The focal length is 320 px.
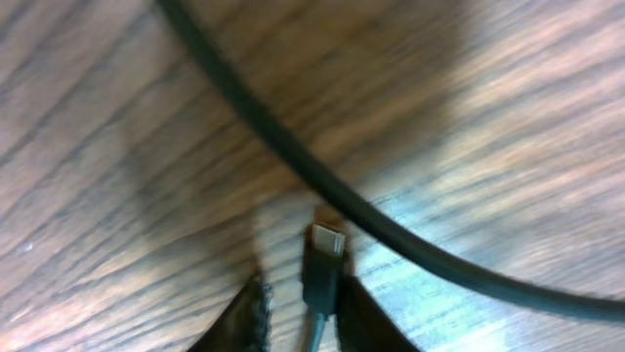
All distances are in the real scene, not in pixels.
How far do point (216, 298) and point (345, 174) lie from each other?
0.193ft

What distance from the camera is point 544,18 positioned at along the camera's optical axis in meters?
0.065

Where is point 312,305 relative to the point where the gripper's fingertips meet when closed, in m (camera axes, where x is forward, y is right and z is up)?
(0.001, 0.001, -0.005)

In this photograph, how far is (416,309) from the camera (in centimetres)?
10.3

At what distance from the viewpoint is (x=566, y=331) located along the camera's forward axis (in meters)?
0.109

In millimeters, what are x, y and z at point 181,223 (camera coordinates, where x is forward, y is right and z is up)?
(87, -35, -13)

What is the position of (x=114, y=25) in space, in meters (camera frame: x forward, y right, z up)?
(0.064, -0.040, 0.030)

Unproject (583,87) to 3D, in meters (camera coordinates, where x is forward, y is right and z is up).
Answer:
(0.071, 0.062, 0.020)

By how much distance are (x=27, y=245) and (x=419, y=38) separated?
117 millimetres

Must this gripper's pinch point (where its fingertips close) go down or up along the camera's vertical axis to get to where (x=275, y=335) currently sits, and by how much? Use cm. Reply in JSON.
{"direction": "down", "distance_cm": 2.1}

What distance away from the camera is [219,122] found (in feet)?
0.242

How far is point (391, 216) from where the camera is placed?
86 mm

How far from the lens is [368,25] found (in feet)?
0.212

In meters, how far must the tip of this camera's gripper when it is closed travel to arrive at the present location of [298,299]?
0.009

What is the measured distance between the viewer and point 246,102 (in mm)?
71

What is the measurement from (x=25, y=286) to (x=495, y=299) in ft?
0.484

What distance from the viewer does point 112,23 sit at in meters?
0.064

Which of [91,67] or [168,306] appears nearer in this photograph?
[91,67]

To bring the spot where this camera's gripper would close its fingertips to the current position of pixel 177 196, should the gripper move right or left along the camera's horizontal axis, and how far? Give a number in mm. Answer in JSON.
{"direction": "left", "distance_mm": 35}

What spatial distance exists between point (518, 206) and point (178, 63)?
93 mm

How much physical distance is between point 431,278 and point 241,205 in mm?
61

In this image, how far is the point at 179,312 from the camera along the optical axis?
103 mm

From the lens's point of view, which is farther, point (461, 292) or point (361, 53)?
point (461, 292)

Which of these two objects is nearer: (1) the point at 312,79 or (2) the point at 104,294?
(1) the point at 312,79

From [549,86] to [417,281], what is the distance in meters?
0.062
